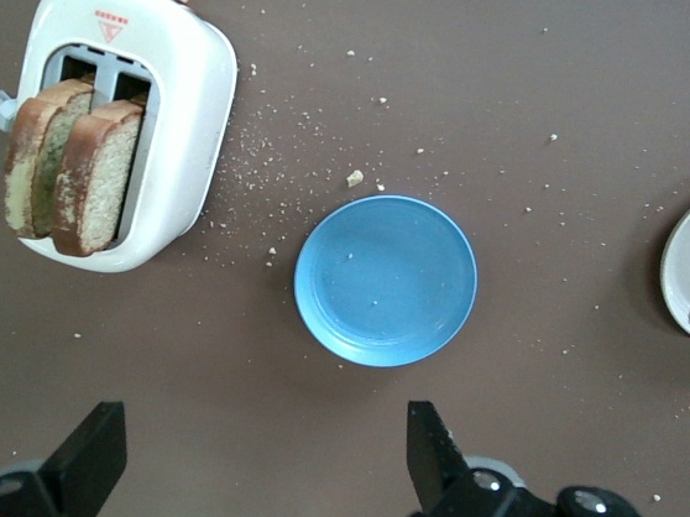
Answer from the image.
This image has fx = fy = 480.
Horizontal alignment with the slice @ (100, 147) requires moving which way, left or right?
Left.
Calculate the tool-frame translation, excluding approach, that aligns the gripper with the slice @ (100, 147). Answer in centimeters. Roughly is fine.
Left by 11 cm and up by 10 cm.
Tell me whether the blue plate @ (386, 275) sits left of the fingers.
No.
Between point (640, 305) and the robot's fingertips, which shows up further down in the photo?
The robot's fingertips.
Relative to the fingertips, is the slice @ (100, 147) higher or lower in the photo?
Higher.
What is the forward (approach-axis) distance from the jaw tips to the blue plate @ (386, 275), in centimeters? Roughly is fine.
37 cm.
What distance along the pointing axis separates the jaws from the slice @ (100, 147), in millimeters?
140 mm.
